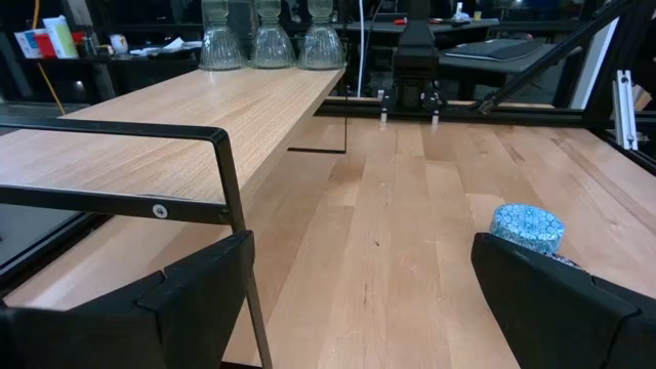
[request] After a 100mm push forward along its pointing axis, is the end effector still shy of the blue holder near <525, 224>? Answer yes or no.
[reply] Yes
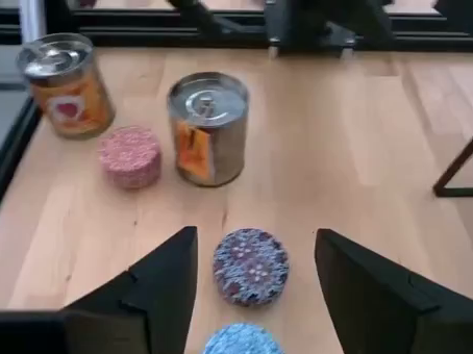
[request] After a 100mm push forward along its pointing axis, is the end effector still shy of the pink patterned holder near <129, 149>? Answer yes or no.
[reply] Yes
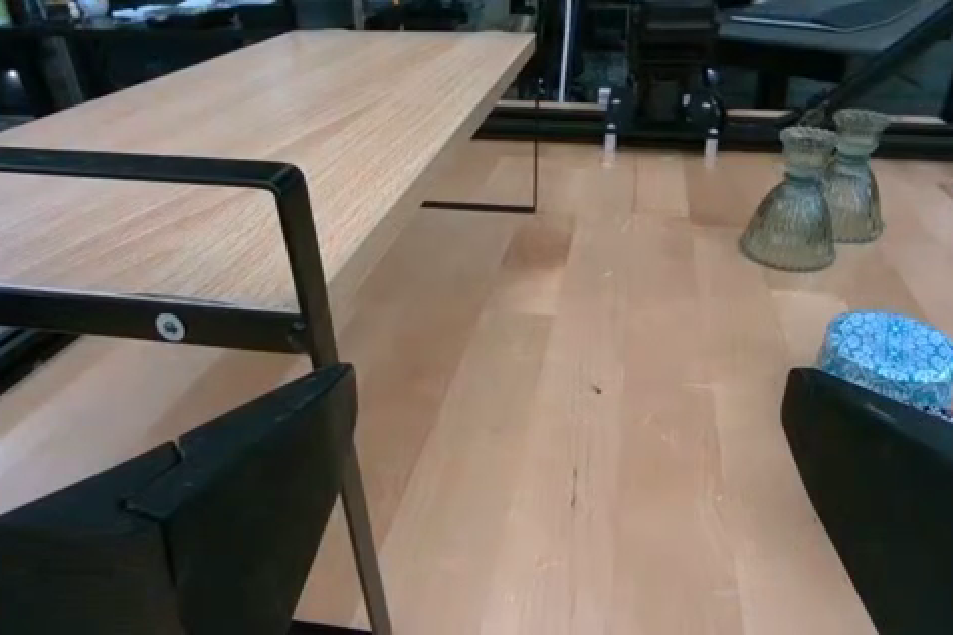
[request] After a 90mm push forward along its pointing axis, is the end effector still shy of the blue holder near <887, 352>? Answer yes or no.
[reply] Yes
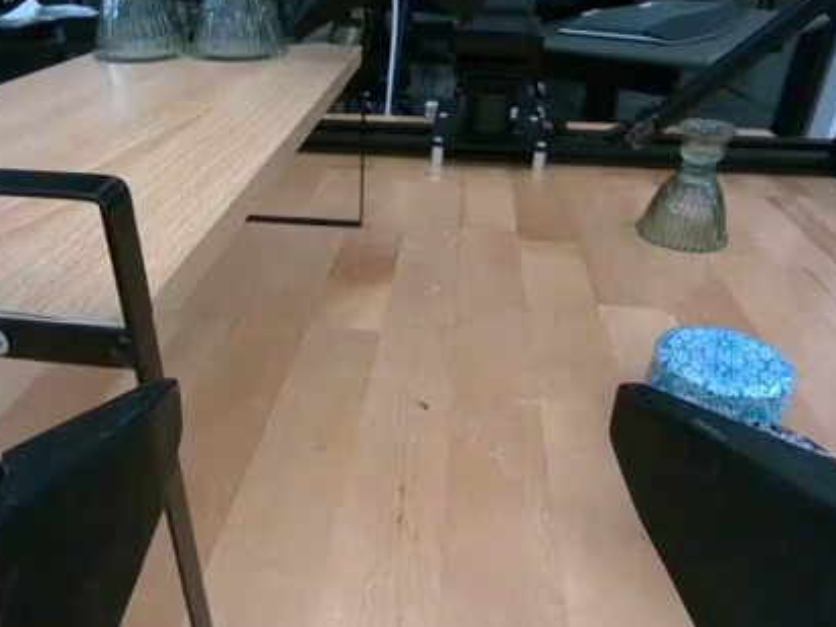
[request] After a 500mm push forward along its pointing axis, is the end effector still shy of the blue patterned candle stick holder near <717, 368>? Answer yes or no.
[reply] No
